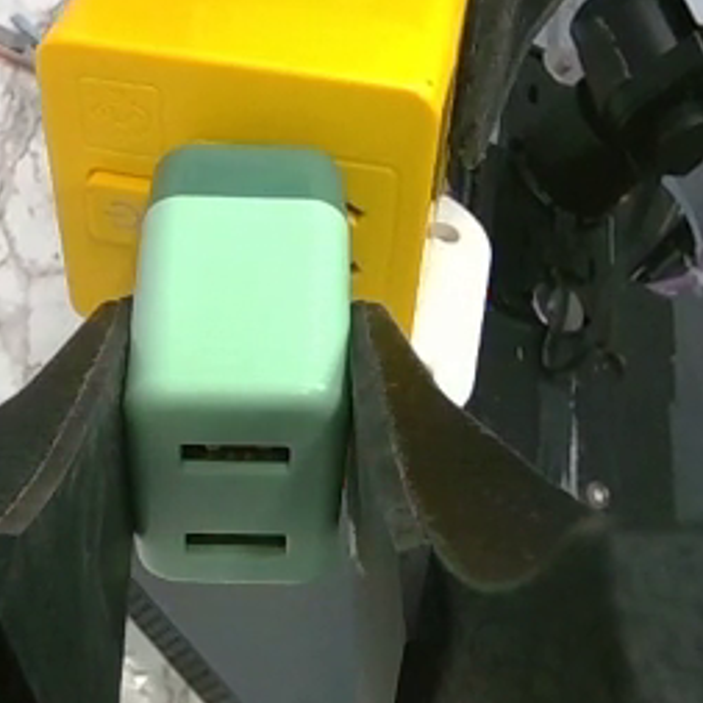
Poking the green plug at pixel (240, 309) so it moves toward the image's vertical centre line: left or right side?
left
As a diptych made by cutting this image in two, which panel omits the green plug, left or right?
right
